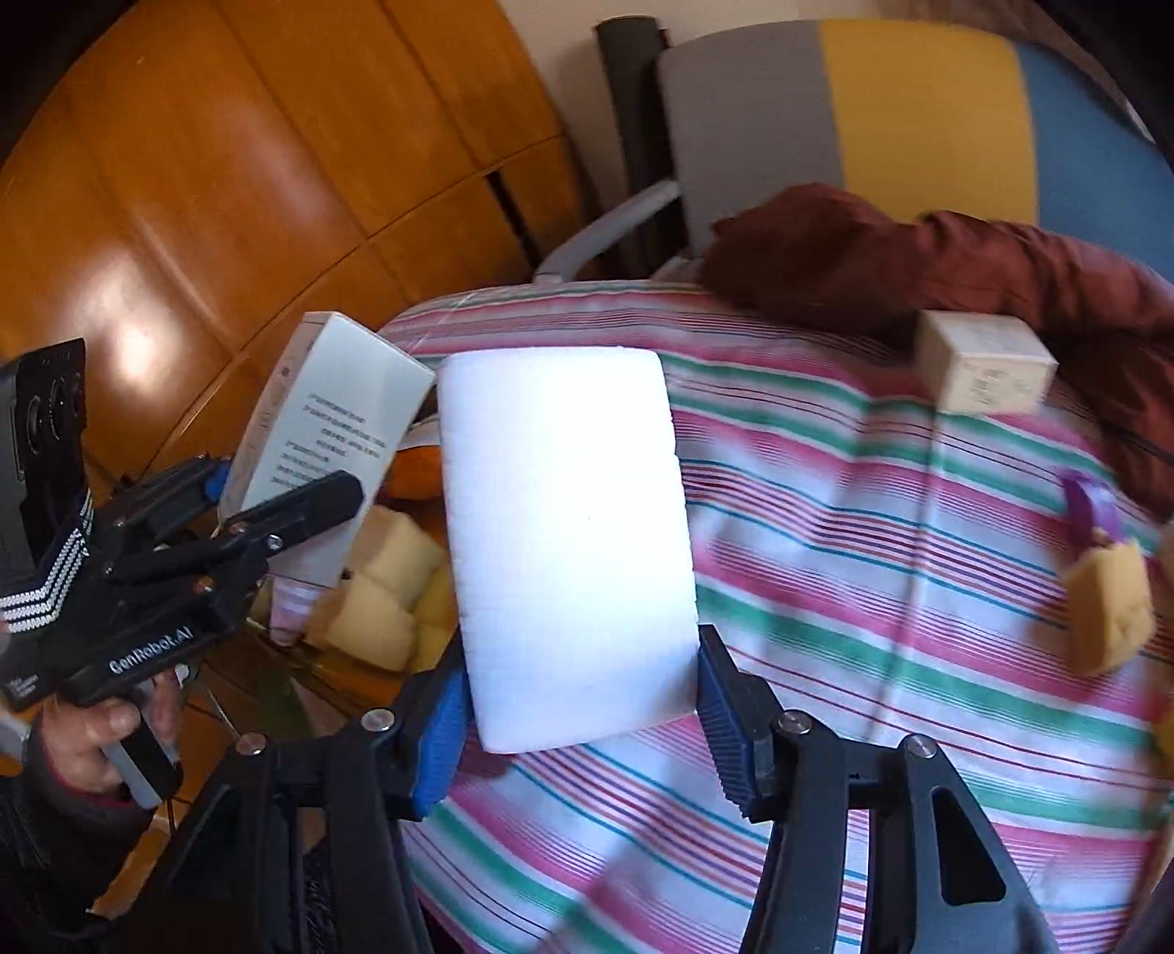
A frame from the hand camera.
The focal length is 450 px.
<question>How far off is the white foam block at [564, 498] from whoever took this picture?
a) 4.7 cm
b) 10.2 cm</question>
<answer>b)</answer>
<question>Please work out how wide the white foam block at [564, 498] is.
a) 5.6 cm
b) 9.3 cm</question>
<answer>a)</answer>
